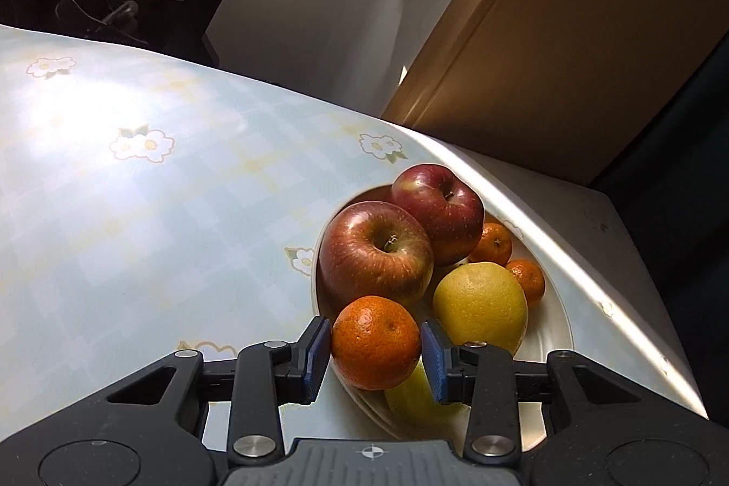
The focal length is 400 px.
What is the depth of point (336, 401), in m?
0.196
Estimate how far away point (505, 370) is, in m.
0.086
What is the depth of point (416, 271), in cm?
20.0
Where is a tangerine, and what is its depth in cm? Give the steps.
Pixel: (376, 337)
Opposite edges: (375, 295), (375, 389)
Apparent size = 389 - 295 = 94 px
Actual size ≈ 3.4 cm
Depth = focal length * actual size / apparent size = 400 * 3.4 / 94 = 14.5 cm
